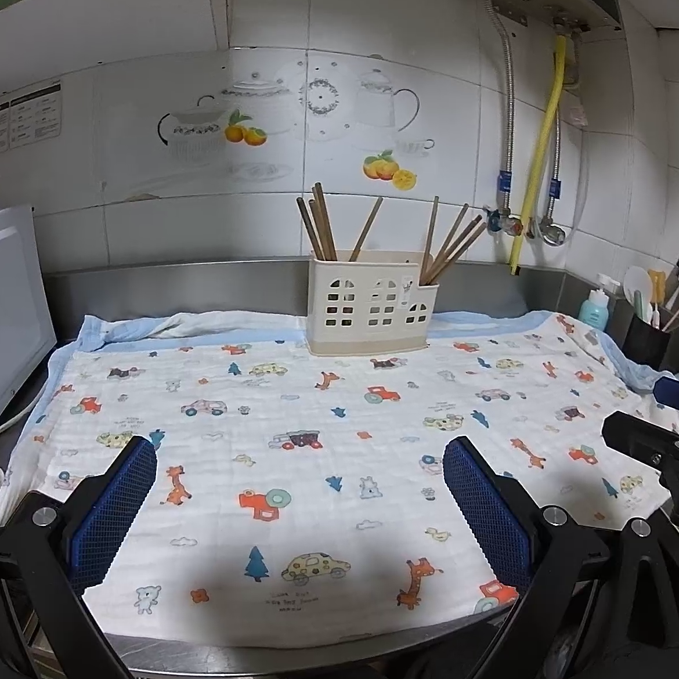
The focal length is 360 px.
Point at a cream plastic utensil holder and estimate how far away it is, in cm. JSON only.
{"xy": [368, 304], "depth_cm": 49.1}
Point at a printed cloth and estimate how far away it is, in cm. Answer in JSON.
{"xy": [300, 516], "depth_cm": 27.8}
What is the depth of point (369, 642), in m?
0.175
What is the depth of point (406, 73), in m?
0.466
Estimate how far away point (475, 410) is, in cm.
40.3
